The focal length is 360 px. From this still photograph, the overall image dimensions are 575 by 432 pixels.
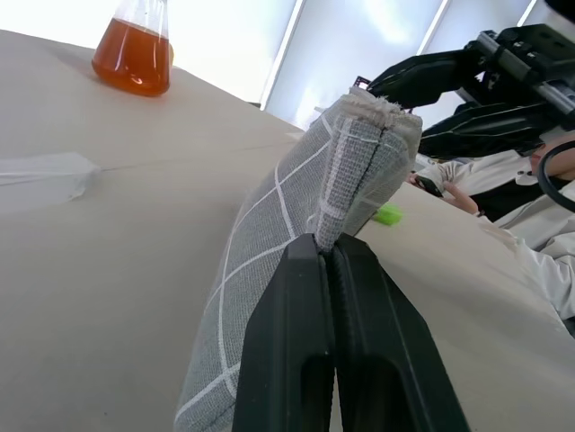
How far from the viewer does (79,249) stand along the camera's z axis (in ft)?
0.571

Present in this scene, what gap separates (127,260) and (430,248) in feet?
1.017

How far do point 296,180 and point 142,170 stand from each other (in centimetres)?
17.7

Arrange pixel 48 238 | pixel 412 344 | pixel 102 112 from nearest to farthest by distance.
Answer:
pixel 412 344 → pixel 48 238 → pixel 102 112

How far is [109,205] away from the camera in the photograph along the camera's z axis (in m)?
0.218

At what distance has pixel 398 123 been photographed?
8.0 centimetres

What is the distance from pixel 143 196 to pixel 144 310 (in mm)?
111

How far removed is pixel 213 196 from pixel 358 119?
219 millimetres

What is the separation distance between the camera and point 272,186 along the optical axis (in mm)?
160

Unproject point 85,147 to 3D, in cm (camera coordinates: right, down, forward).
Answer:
(-16.2, -5.6, 27.7)

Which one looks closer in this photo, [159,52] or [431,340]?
[431,340]

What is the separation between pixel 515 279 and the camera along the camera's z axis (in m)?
0.408

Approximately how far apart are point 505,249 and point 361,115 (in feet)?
1.752

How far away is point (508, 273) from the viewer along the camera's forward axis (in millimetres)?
417

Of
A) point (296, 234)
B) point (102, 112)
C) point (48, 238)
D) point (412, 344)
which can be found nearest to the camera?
point (412, 344)

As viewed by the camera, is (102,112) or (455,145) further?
(102,112)

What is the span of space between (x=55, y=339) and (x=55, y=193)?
11.3 centimetres

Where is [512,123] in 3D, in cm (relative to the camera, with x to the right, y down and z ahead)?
(11.4, -4.9, 18.1)

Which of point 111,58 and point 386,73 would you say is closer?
point 386,73

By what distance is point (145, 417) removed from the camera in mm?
110

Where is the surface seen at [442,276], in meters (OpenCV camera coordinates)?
(0.139, 0.054, 0.323)

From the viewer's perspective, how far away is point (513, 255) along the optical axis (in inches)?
19.79

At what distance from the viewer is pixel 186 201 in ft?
0.855
